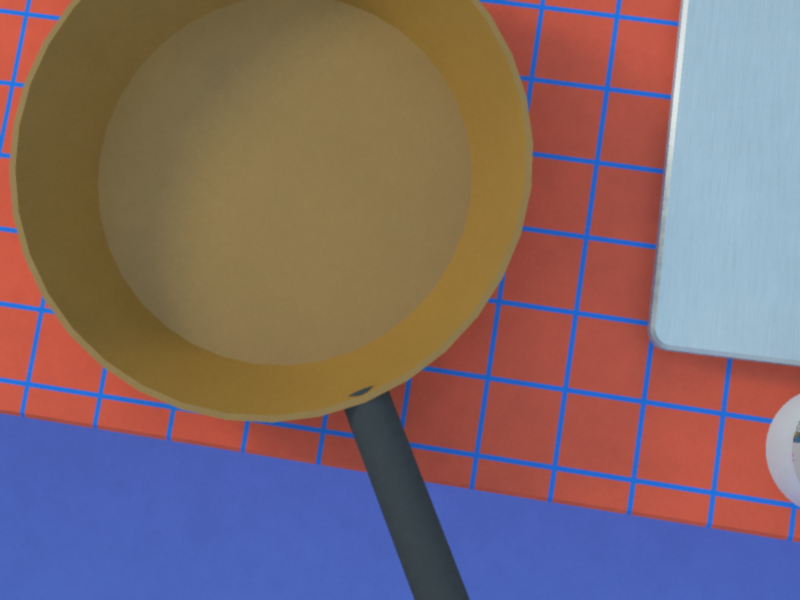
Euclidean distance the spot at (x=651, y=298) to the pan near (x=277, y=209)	18.5 cm
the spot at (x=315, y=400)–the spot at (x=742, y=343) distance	19.8 cm
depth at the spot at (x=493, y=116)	48.7 cm
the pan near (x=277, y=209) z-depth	51.1 cm
